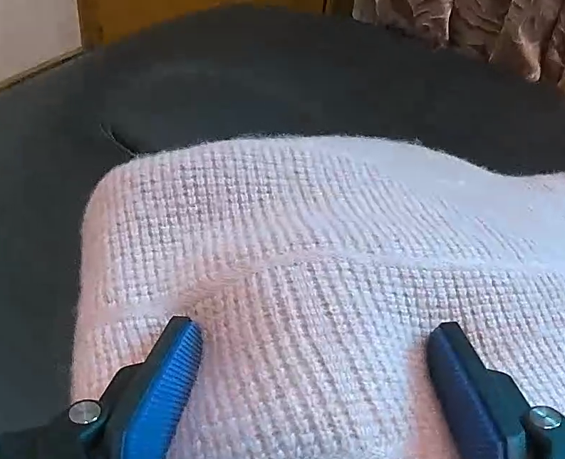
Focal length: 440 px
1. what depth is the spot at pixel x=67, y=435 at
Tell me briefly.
Estimated at 0.068 m.
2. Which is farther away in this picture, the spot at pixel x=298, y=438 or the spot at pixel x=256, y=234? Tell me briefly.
The spot at pixel x=256, y=234, it's more distant.
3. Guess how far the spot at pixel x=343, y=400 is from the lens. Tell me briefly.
Approximately 0.093 m.
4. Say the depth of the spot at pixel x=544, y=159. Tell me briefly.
Roughly 0.281 m.
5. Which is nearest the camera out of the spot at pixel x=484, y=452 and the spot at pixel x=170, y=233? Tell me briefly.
That's the spot at pixel x=484, y=452.
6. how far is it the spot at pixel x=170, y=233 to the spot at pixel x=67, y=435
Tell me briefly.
approx 0.078 m
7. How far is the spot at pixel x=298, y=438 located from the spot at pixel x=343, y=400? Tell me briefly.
About 0.014 m, straight-line.
